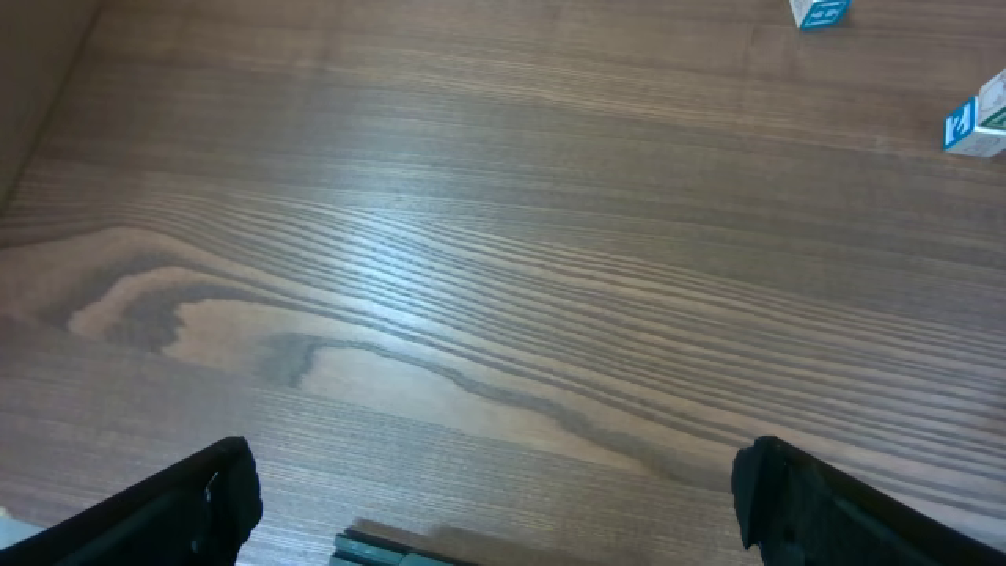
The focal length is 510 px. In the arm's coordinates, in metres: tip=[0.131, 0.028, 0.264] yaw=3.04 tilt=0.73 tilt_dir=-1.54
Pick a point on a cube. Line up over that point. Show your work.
Cube: at (969, 140)
Where the gripper would land: (548, 434)
Offset right in the picture ≈ 0.304 m
Offset up in the picture ≈ 0.204 m
Picture right, in the arm's axes = (cos(yaw), sin(yaw)) = (cos(3.04), sin(3.04)) = (-0.995, 0.101)
Picture up, in the arm's axes = (-sin(yaw), cos(yaw)) = (-0.101, -0.995)
Move = offset right * picture right + offset up * picture up = 0.304 * (-0.995, 0.101) + 0.204 * (-0.101, -0.995) = (-0.323, -0.172) m
New position = tip + move = (0.131, 0.028) + (-0.323, -0.172) = (-0.192, -0.144) m
Distance to move = sqrt((-0.323)^2 + (-0.172)^2) = 0.366 m
Lined up before moving (within 0.02 m)? 0.366 >= 0.02, so no
